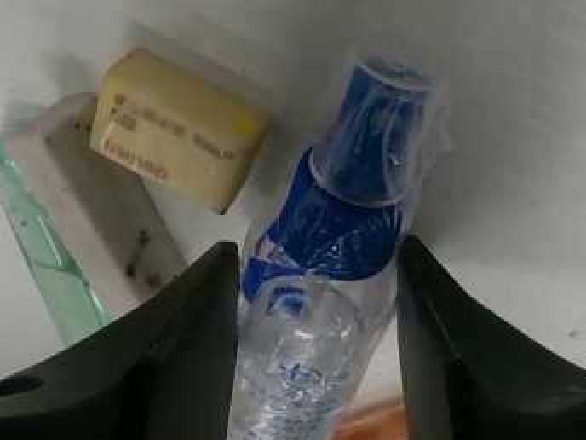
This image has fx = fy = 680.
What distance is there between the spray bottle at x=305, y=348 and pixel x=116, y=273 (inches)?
I'd say 1.9 inches.
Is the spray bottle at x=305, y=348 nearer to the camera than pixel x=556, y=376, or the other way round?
That would be pixel x=556, y=376.
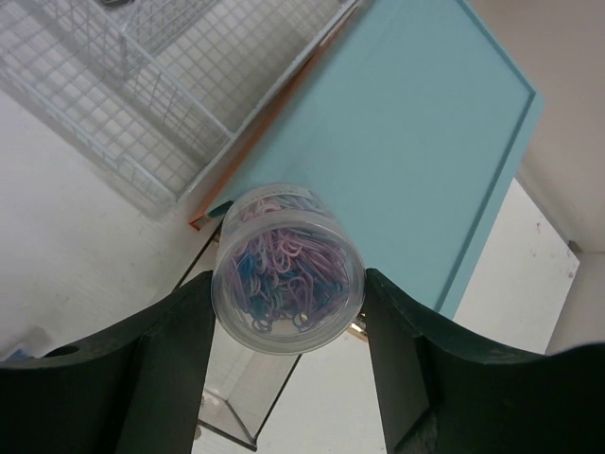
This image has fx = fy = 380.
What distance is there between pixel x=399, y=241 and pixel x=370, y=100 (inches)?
I'd say 3.5 inches.
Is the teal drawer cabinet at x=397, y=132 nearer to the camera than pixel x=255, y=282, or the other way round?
That would be pixel x=255, y=282.
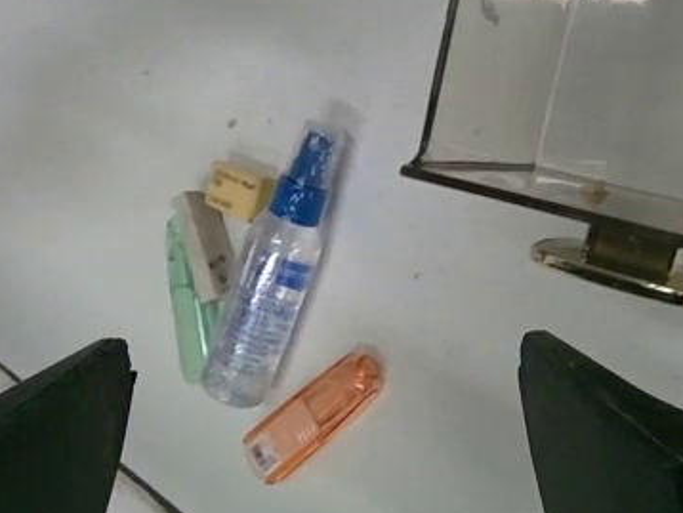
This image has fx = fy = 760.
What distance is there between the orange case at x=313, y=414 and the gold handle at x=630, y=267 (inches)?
I'd say 8.2 inches.
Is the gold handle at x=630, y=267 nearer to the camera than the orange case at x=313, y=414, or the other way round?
That would be the gold handle.
